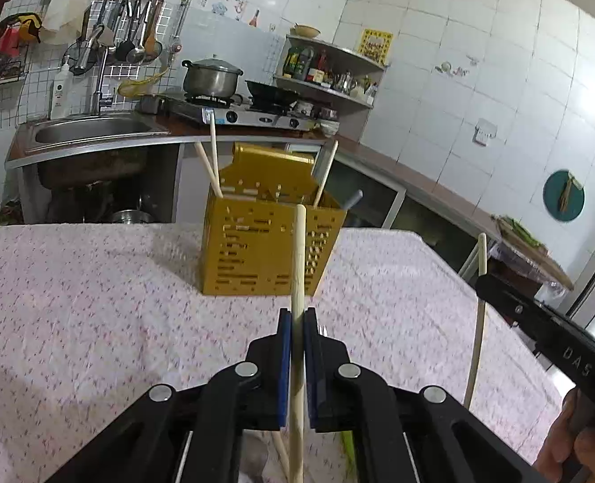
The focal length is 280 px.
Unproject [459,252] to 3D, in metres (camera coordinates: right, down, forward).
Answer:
(0.842, 0.054, 1.256)

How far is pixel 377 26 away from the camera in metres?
1.588

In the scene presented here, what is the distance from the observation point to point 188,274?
33.2 centimetres

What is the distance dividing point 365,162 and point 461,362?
4.117 ft

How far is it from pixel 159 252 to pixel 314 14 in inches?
82.96

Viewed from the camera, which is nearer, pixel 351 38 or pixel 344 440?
pixel 344 440

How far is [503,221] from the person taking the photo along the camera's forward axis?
1.361m

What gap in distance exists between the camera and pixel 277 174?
34.1cm

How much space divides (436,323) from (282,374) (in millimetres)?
400

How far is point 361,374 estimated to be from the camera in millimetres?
72

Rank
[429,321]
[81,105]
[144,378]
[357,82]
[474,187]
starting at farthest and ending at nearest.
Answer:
[357,82]
[474,187]
[81,105]
[429,321]
[144,378]

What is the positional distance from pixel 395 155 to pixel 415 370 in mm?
1824

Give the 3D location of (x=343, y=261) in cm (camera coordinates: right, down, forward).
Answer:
(7.8, 3.4, 46.3)

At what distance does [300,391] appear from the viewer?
0.109m

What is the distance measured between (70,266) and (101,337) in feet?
0.415

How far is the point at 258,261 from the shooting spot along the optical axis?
0.313 metres

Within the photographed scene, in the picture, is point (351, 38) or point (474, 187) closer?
point (474, 187)

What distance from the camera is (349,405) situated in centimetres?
6.4

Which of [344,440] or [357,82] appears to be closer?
[344,440]

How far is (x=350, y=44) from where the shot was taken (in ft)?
5.800

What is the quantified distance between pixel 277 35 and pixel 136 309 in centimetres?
189.6

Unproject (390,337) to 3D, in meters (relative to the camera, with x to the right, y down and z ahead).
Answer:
(0.126, 0.129, 0.341)

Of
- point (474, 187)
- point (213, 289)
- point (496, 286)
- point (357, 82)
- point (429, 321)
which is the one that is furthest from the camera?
point (357, 82)
